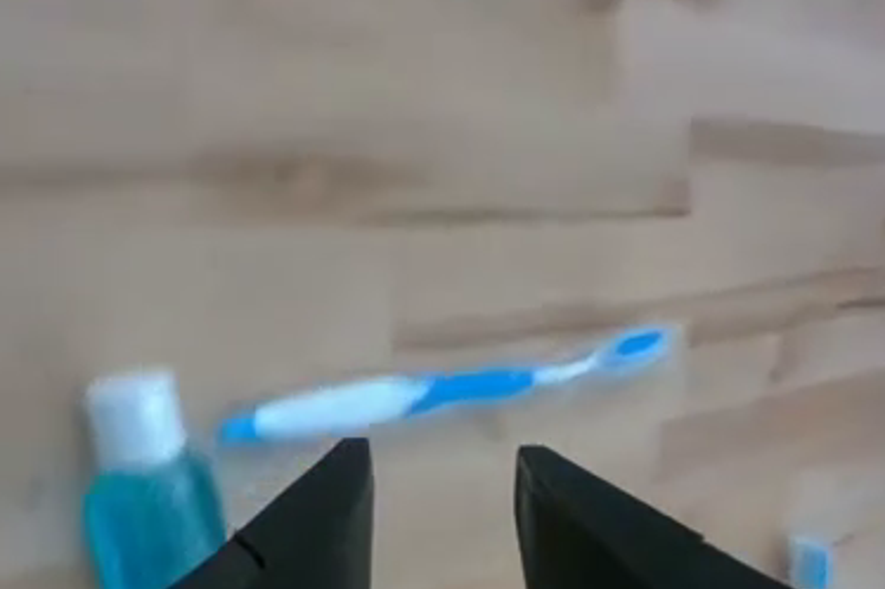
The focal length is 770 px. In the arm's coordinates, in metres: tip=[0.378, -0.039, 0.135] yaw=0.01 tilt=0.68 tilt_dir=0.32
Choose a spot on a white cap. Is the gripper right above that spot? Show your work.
White cap: pixel (136, 417)
Going straight down, the gripper lands at: (136, 355)
Error right in the picture ≈ -0.007 m
Error up in the picture ≈ -0.012 m
Picture right, in the arm's axes = (cos(yaw), sin(yaw)) = (cos(0.01), sin(0.01)) = (1.000, 0.010)
Picture up, in the arm's axes = (-sin(yaw), cos(yaw)) = (-0.010, 1.000)
Move = error right · picture right + error up · picture up = -0.007 · (1.000, 0.010) + (-0.012) · (-0.010, 1.000) = (-0.007, -0.012) m
Target = tip + move = (0.378, -0.039) + (-0.007, -0.012) = (0.371, -0.051) m
Length of the move = √((-0.007)² + (-0.012)²) = 0.014 m
Lined up (within 0.02 m)? 0.014 < 0.02, so yes
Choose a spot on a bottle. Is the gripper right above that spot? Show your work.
Bottle: pixel (157, 523)
Going straight down, the gripper lands at: (136, 355)
Error right in the picture ≈ -0.003 m
Error up in the picture ≈ -0.041 m
Picture right, in the arm's axes = (cos(yaw), sin(yaw)) = (cos(0.01), sin(0.01)) = (1.000, 0.010)
Picture up, in the arm's axes = (-sin(yaw), cos(yaw)) = (-0.010, 1.000)
Move = error right · picture right + error up · picture up = -0.003 · (1.000, 0.010) + (-0.041) · (-0.010, 1.000) = (-0.003, -0.041) m
Target = tip + move = (0.378, -0.039) + (-0.003, -0.041) = (0.375, -0.080) m
Length of the move = √((-0.003)² + (-0.041)²) = 0.041 m
Lined up (within 0.02 m)? 0.041 ≥ 0.02, so no
